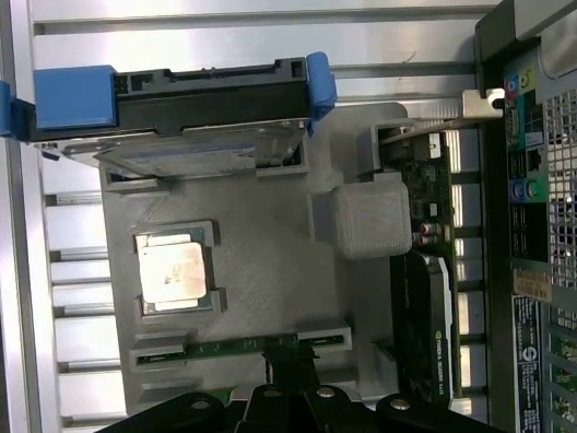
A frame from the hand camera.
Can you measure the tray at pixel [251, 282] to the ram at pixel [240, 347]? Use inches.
The direct distance between the tray at pixel [251, 282] and the ram at pixel [240, 347] works out to 1.7in.
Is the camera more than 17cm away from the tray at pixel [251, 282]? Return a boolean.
True
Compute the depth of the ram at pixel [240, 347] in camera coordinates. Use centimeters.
From the viewpoint of this photo, the ram at pixel [240, 347] is 29.0cm away.
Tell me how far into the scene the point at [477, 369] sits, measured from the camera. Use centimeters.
The estimated depth of the point at [477, 369] from the camera is 32.3cm.
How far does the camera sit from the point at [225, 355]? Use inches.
The point at [225, 355] appears at a camera distance of 10.9in.
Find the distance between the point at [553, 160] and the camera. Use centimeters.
The distance between the lens and the point at [553, 160] is 25.8cm.
